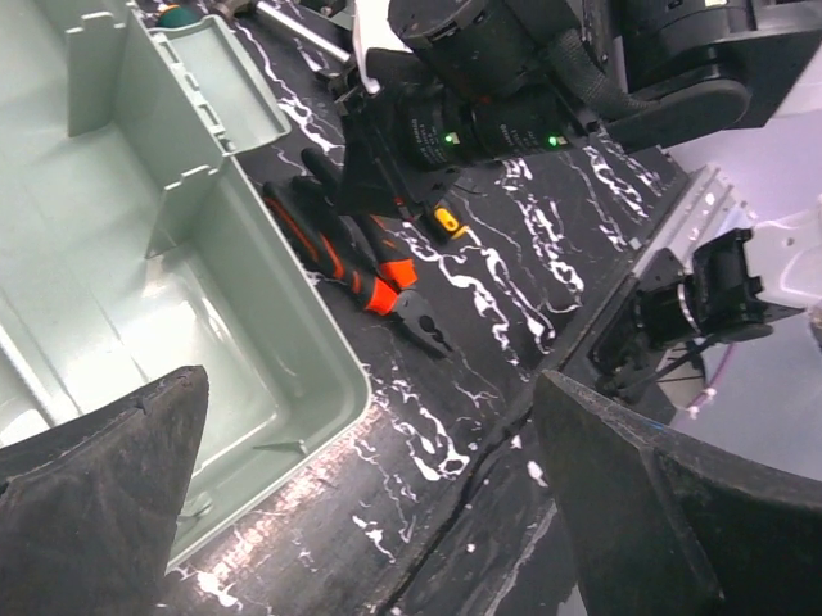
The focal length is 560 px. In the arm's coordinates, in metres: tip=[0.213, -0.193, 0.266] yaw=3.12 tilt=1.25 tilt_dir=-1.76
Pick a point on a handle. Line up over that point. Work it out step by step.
Handle: at (376, 298)
Going straight down, the gripper lands at: (202, 453)
Offset right in the picture ≈ 0.117 m
Offset up in the picture ≈ 0.121 m
Picture right, in the arm's axes = (cos(yaw), sin(yaw)) = (cos(3.12), sin(3.12)) = (-1.000, 0.022)
Picture up, in the arm's axes = (-sin(yaw), cos(yaw)) = (-0.022, -1.000)
Move = offset right · picture right + offset up · picture up = 0.117 · (-1.000, 0.022) + 0.121 · (-0.022, -1.000) = (-0.120, -0.118) m
Goal = tip + move = (0.213, -0.193) + (-0.120, -0.118) = (0.093, -0.311) m
Distance to move = √((-0.120)² + (-0.118)²) = 0.168 m
Lined up before moving (within 0.02 m)? 0.168 ≥ 0.02, so no
